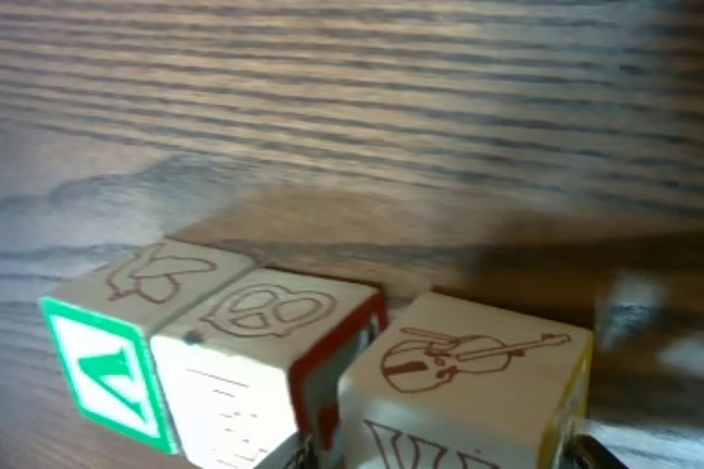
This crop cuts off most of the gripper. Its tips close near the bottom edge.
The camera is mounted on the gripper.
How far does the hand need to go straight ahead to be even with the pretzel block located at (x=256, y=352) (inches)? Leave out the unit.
0.3
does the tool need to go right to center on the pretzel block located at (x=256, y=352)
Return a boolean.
False
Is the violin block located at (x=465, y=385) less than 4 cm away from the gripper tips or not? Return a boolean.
True
